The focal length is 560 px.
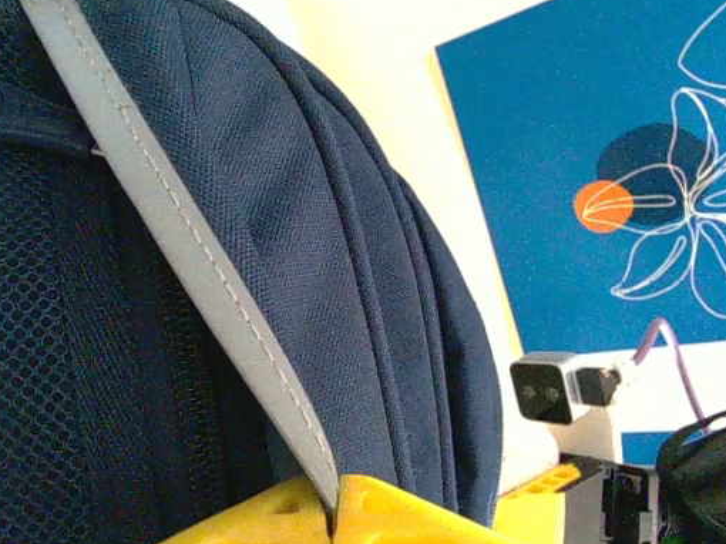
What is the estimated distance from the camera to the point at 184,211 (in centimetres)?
8.7

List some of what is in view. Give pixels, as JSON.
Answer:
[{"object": "backpack", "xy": [340, 241]}]

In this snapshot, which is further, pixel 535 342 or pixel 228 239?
pixel 535 342

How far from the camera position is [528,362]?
14.31 inches

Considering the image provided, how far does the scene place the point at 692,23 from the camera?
554 mm

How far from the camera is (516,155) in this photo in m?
0.666

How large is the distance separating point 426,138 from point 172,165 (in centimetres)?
63.4

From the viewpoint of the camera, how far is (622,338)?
0.704 meters

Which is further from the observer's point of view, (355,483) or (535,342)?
(535,342)

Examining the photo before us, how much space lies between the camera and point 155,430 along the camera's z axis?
0.321ft

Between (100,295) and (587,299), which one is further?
(587,299)

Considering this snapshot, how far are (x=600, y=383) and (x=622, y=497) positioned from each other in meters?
0.066

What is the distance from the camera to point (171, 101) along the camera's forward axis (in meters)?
0.098

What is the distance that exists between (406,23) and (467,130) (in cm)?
14.0

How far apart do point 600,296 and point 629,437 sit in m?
0.210

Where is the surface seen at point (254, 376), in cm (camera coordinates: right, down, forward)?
(-1.6, 1.5, 8.0)

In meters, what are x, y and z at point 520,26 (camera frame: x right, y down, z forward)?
(0.165, -0.259, 0.609)

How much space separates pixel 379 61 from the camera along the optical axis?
0.681 m
